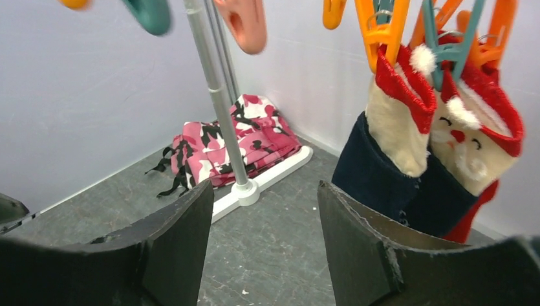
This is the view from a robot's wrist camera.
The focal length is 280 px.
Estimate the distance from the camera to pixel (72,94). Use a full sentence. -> The camera is separated from pixel (72,94) by 674 millimetres.
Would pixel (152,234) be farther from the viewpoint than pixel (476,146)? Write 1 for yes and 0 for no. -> 0
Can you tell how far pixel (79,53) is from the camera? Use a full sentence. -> The camera sees pixel (79,53) at a depth of 651 millimetres.
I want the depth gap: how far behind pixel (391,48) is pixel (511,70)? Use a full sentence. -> With pixel (391,48) set to zero depth, pixel (511,70) sits at 200 millimetres.
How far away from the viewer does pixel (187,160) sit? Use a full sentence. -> From the lens, pixel (187,160) is about 676 millimetres away.
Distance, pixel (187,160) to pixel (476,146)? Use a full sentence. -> The real-world distance between pixel (187,160) and pixel (476,146) is approximately 608 millimetres.
